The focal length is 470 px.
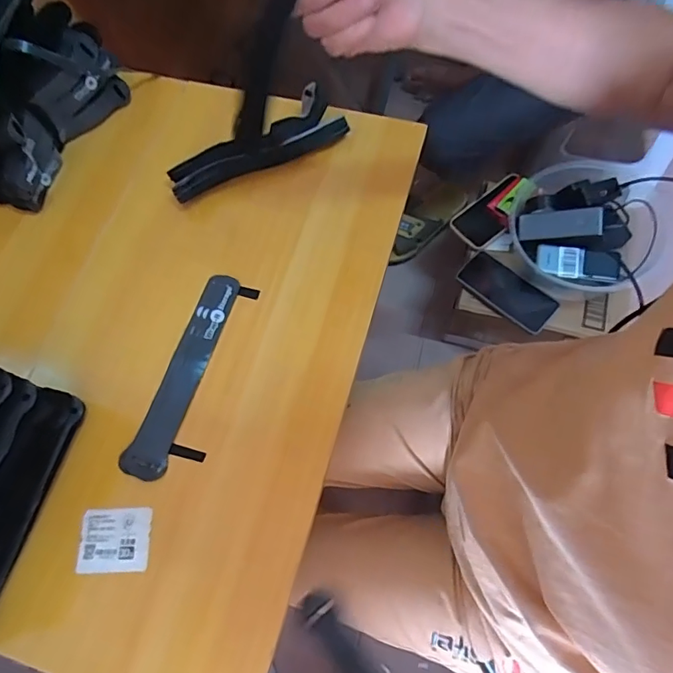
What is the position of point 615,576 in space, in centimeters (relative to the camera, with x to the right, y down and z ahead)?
(13.7, 11.8, 23.1)

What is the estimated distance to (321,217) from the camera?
1.630 feet

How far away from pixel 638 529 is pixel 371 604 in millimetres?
288

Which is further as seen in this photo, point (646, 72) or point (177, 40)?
point (177, 40)

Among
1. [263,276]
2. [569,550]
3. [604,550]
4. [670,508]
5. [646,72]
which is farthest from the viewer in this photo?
[263,276]

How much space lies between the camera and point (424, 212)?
1033mm

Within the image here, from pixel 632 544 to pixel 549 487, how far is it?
0.062 metres

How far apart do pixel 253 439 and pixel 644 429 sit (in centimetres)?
30.6

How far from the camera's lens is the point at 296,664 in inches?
30.16

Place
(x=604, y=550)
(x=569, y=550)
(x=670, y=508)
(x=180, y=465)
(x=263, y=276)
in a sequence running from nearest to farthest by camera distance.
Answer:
(x=670, y=508) < (x=604, y=550) < (x=569, y=550) < (x=180, y=465) < (x=263, y=276)

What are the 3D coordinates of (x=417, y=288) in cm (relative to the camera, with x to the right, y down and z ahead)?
(16.9, -10.0, 97.3)

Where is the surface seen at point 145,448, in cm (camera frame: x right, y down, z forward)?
(-16.8, 9.9, 41.2)

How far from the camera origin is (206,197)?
49.9 centimetres

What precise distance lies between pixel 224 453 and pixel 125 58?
0.836 m

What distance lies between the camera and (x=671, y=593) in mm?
205

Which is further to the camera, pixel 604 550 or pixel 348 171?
pixel 348 171

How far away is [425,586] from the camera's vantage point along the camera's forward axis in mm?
446

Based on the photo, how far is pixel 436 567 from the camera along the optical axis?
1.520 ft

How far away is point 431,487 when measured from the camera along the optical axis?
0.527 m

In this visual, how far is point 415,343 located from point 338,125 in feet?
1.764

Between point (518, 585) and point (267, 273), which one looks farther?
point (267, 273)

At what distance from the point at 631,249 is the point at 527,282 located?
183 mm

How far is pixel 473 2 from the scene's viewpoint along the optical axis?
0.968 ft
